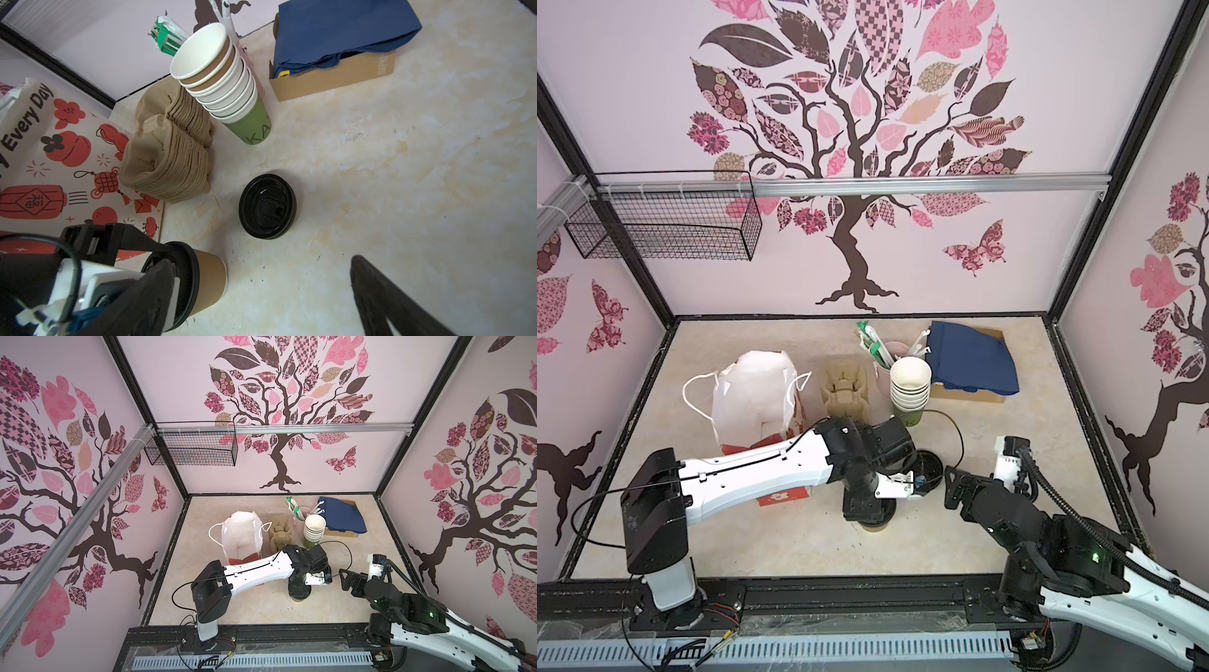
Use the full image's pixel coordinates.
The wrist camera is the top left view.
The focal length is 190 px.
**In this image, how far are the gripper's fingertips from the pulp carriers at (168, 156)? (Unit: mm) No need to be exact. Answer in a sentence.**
The gap is 235 millimetres.

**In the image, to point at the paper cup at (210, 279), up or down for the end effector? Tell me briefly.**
Looks like down.

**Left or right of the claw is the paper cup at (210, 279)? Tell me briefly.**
Left!

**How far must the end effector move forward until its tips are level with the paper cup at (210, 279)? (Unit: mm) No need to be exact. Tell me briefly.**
Roughly 96 millimetres ahead of the tips.

